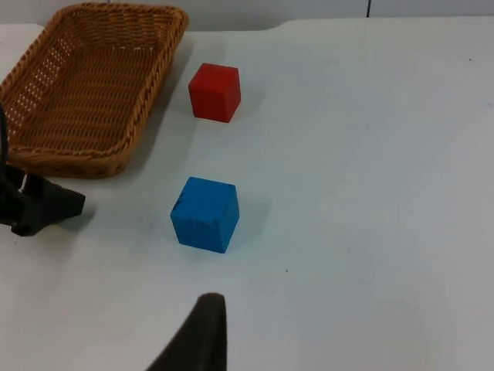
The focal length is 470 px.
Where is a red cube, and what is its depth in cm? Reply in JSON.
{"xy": [214, 92], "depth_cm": 55.0}
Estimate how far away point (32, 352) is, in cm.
41.0
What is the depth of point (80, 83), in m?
0.636
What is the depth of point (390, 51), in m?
0.649
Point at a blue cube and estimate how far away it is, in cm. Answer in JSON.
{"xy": [204, 214], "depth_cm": 42.8}
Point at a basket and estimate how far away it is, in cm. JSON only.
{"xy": [155, 93], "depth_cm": 54.9}
